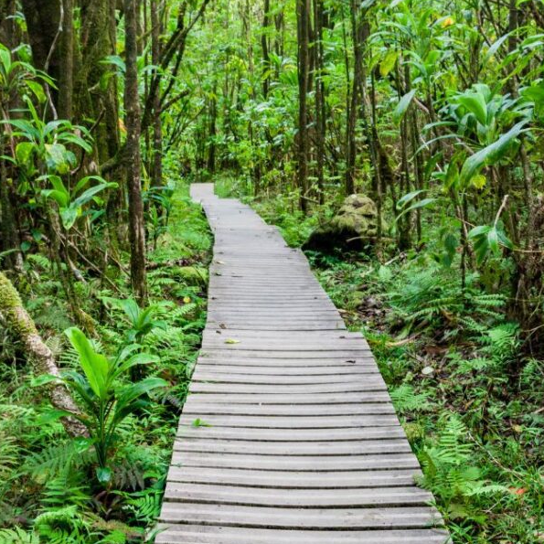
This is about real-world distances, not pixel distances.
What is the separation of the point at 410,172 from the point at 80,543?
758 centimetres

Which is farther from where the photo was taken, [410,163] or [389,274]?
[410,163]

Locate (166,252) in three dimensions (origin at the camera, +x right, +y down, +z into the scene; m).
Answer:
(-1.25, -0.22, 8.23)

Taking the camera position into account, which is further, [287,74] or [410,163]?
[287,74]

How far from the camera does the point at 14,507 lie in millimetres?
2982

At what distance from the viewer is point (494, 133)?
360 cm

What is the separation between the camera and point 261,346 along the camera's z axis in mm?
5444

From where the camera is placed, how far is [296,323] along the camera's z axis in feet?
20.1

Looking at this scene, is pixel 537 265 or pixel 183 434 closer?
pixel 183 434

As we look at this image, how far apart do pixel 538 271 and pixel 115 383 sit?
3108 mm

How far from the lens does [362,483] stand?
335cm

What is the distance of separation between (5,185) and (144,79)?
3.16 metres

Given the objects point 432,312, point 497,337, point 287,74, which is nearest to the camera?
point 497,337

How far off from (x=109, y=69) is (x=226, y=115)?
1694 cm

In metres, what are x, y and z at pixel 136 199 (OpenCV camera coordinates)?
(-1.06, -0.56, 5.48)

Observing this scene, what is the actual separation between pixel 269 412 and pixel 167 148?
816cm

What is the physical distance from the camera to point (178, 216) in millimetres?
12061

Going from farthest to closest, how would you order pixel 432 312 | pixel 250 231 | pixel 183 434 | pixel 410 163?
1. pixel 250 231
2. pixel 410 163
3. pixel 432 312
4. pixel 183 434

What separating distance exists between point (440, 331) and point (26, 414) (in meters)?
3.39

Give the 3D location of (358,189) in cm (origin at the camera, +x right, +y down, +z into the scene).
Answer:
(156, -145, 1196)

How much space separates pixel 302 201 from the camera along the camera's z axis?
40.8ft

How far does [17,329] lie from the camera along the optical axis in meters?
3.79

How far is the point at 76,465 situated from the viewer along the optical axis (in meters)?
3.25
